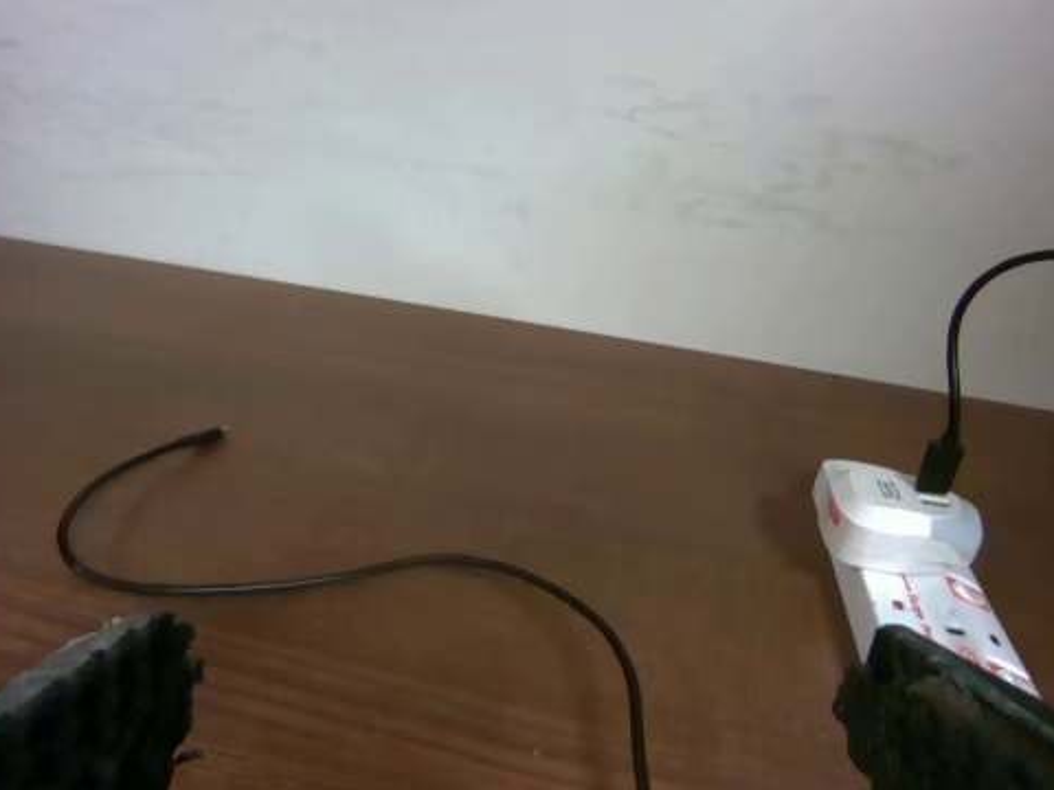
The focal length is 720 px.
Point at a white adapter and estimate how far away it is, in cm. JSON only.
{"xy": [901, 536], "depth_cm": 33.4}
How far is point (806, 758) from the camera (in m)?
0.281
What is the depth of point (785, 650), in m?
0.329
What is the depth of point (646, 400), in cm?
52.7
